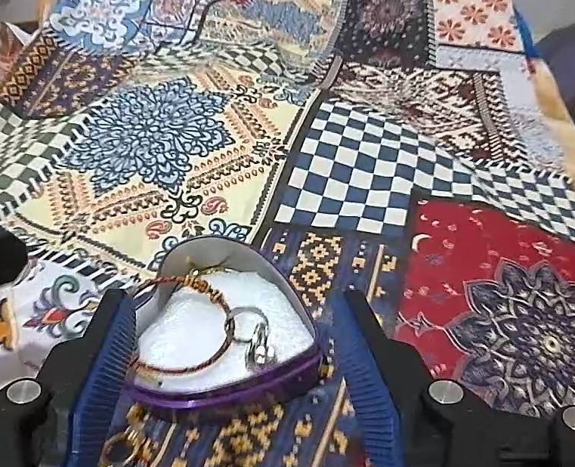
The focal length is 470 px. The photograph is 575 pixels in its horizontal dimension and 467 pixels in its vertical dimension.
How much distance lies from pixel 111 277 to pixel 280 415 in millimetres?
135

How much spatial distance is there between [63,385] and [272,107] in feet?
1.021

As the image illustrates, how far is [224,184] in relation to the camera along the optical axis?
31.2 centimetres

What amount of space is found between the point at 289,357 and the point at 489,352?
0.356 ft

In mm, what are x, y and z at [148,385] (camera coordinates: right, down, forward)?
(-60, 69, 195)

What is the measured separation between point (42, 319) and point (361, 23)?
1.913ft

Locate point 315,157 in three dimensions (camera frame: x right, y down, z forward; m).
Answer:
(0.020, -0.053, 0.325)

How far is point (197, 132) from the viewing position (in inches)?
13.27

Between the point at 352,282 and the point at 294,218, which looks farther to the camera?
the point at 294,218

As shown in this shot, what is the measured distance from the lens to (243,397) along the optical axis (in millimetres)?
200

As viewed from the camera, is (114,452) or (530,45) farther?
(530,45)

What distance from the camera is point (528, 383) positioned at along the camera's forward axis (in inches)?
8.20

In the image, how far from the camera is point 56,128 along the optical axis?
1.149 feet

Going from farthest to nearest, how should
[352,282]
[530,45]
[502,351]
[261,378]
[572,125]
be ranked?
[530,45] > [572,125] > [352,282] > [502,351] > [261,378]

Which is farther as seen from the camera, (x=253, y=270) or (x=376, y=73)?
(x=376, y=73)

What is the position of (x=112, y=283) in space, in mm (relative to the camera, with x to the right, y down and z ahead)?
(-106, 32, 271)

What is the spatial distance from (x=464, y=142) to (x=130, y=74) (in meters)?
0.344

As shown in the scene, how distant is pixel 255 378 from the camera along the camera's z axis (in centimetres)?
19.5

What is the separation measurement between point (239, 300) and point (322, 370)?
2.24 inches

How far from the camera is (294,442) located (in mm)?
199

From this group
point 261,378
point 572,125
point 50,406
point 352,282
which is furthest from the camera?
point 572,125

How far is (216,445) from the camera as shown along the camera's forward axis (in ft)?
0.661

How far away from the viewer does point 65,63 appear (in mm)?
511
